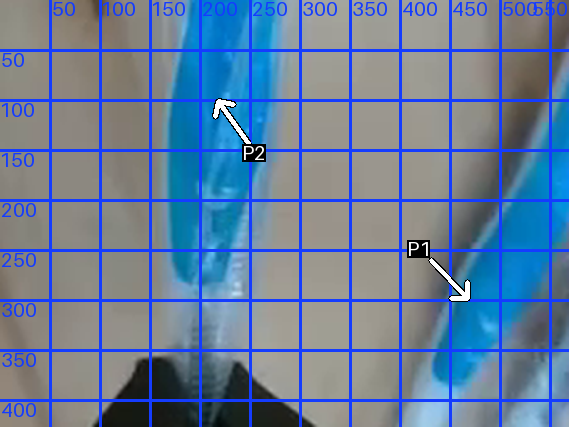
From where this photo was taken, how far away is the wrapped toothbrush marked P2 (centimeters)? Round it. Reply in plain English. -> It's 11 cm away.
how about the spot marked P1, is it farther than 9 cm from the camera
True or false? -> True.
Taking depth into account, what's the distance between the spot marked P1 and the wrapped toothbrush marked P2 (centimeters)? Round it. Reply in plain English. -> Somewhere around 5 cm.
